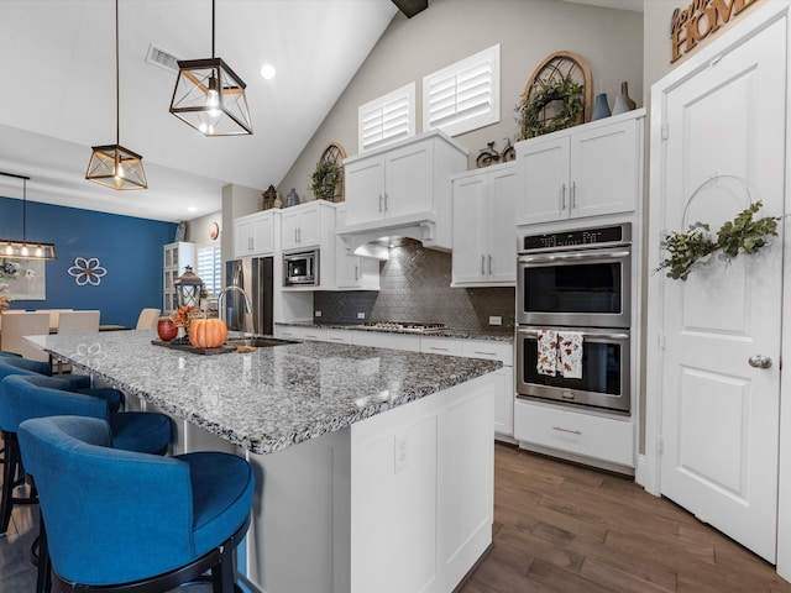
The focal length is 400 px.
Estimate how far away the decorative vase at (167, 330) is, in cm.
235.7
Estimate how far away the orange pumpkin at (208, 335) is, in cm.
206.8
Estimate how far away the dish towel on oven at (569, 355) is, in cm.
273.6
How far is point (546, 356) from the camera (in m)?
2.826
